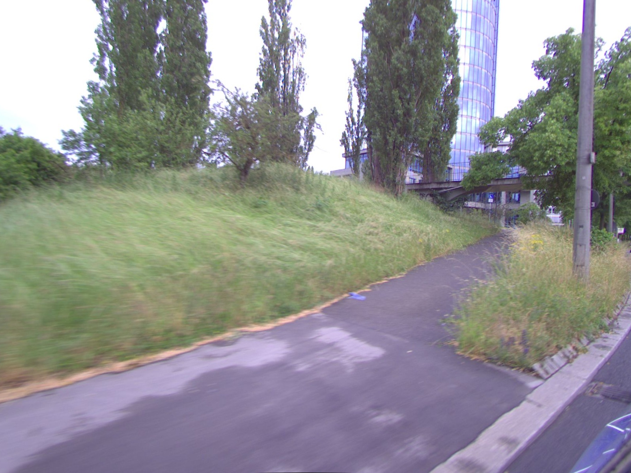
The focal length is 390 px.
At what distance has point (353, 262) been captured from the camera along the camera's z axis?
8275 millimetres

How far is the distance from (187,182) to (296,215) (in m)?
5.27

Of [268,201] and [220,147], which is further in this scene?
[220,147]

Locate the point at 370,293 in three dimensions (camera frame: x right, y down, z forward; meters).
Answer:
(1.05, 1.05, 7.55)

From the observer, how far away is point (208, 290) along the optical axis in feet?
17.8

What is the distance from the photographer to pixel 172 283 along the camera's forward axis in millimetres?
5002

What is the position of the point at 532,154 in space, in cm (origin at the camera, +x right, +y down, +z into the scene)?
(1024, -373, 1870)

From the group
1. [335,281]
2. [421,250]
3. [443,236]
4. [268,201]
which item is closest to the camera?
[335,281]

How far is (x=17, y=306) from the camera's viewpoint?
413 cm

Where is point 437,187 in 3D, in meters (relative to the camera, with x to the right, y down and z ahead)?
(8.39, -3.24, 27.13)

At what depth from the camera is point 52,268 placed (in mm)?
4475

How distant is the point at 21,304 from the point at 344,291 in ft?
16.5

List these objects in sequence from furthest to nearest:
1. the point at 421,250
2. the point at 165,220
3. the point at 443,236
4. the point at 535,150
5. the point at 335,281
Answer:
the point at 535,150 > the point at 443,236 > the point at 421,250 > the point at 165,220 > the point at 335,281

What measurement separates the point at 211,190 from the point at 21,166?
810 centimetres

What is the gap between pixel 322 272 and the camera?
23.7ft

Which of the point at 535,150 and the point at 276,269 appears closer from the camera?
the point at 276,269

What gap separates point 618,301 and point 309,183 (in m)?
10.7

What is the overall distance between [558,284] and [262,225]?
636cm

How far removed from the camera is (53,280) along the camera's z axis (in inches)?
176

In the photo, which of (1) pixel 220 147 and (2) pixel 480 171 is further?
(2) pixel 480 171

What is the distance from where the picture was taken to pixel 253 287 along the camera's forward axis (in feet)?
19.7

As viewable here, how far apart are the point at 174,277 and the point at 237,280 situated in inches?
35.1

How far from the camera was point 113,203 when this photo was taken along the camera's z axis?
1027 centimetres
